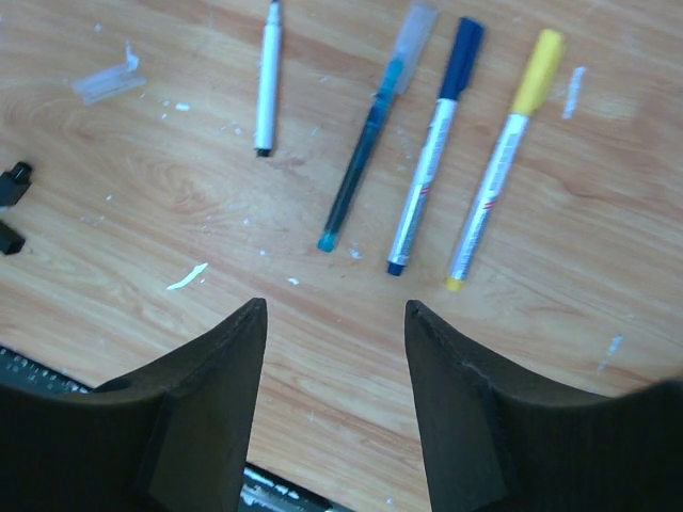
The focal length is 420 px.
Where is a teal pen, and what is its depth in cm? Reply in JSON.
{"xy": [356, 168], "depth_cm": 23.3}
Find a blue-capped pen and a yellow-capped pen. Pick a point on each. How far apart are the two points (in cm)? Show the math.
Blue-capped pen: at (432, 149), depth ~ 22.3 cm
Yellow-capped pen: at (502, 160), depth ~ 21.8 cm
Gap across the image ~ 3.6 cm
Depth gap = 22.3 - 21.8 = 0.5 cm
Total distance = sqrt(gap across the image**2 + depth gap**2) = sqrt(3.6**2 + 0.5**2) = 3.6 cm
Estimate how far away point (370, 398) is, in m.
0.267
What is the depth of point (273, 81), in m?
0.232
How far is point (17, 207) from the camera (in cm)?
28.2
